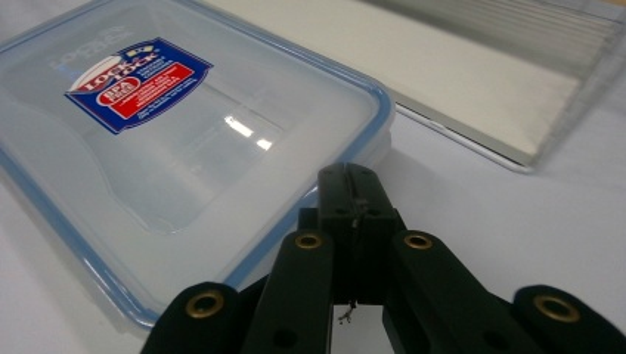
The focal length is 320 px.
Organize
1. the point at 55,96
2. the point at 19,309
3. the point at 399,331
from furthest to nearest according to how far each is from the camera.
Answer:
1. the point at 55,96
2. the point at 19,309
3. the point at 399,331

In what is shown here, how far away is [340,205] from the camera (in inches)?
3.31

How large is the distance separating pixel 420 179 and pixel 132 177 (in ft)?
0.556

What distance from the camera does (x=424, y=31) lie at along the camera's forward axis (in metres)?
0.244

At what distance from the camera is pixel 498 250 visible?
159mm

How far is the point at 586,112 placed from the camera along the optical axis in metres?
0.205

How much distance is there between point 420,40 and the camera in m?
0.238

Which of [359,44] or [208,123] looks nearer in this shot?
[208,123]

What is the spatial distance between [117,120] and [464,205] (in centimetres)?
22.2

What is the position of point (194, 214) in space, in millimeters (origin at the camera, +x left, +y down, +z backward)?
(65, 21, -177)

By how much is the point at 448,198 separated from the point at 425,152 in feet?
0.109

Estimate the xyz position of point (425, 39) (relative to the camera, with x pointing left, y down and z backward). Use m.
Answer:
(-0.085, -0.103, -0.239)

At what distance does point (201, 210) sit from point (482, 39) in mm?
230

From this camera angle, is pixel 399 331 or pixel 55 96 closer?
pixel 399 331

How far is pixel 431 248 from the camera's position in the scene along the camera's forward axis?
0.228 feet

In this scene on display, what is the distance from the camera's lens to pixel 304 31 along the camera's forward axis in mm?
254

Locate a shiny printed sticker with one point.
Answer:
(138, 83)

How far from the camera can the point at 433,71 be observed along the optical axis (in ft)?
0.715
